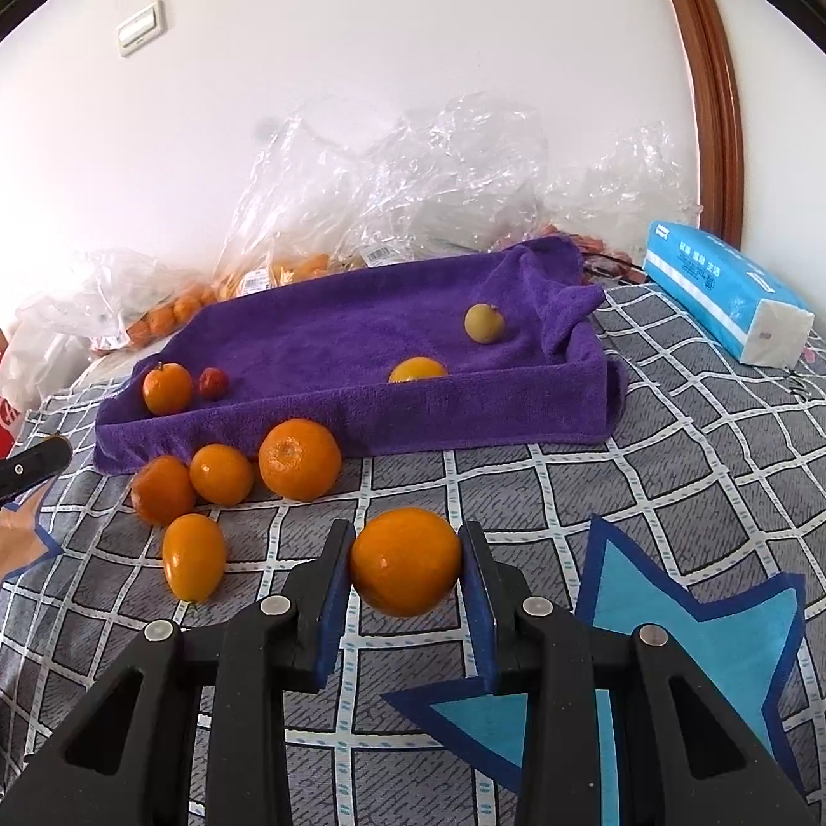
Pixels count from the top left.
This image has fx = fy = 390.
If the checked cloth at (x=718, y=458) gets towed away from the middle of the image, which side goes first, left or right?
right
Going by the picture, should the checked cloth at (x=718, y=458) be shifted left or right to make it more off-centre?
right
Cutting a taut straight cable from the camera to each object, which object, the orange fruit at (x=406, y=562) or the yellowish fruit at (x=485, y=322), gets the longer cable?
the yellowish fruit
